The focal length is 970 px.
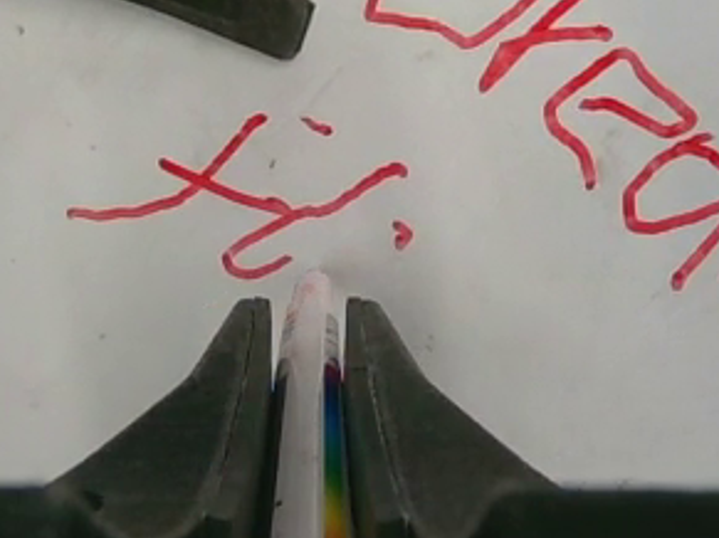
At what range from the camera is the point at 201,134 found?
215 millimetres

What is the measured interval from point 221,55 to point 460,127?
0.179ft

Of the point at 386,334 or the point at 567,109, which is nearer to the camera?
the point at 386,334

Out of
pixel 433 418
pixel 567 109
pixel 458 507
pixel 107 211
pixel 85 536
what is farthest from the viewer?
pixel 107 211

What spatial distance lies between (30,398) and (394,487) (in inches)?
7.40

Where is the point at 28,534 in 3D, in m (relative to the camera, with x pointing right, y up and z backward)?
(-0.012, -0.010, -0.036)

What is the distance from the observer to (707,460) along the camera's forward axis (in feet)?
0.675

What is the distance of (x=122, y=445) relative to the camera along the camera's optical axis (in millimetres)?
92

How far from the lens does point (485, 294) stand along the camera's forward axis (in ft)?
0.688

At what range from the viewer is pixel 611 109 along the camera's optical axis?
192 mm

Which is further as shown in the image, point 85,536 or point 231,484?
point 231,484

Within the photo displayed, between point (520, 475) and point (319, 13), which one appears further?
point (319, 13)

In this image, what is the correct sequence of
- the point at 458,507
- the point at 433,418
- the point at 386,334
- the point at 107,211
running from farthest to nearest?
the point at 107,211
the point at 386,334
the point at 433,418
the point at 458,507

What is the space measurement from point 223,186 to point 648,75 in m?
0.094

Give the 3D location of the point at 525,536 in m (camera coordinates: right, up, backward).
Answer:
(0.006, -0.010, -0.038)

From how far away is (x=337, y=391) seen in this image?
128 millimetres

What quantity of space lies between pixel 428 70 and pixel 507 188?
2.9 cm

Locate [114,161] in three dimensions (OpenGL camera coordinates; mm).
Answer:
(-57, 25, -222)

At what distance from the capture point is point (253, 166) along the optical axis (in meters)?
0.214

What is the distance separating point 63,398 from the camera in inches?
9.67

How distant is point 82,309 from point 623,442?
12.9 centimetres

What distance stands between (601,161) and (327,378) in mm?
91

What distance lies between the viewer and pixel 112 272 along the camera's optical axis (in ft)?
0.760
